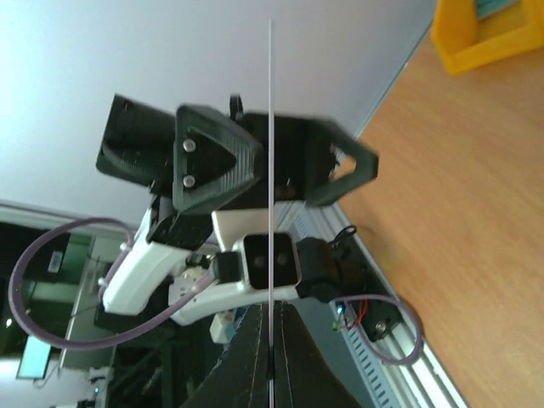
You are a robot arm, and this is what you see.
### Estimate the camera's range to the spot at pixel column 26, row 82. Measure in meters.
approx. 0.523 m

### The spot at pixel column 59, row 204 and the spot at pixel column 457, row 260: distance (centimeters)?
approx. 73.3 cm

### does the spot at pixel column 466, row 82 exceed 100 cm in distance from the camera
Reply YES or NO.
NO

